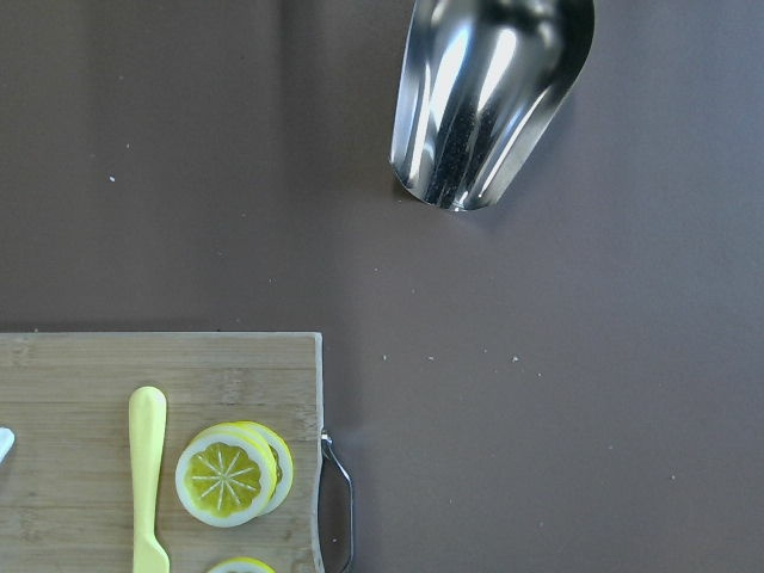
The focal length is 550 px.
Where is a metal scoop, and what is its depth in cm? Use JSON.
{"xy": [492, 66], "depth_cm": 31.4}
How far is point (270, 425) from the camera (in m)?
0.338
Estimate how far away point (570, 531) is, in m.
0.347
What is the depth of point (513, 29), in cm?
31.0
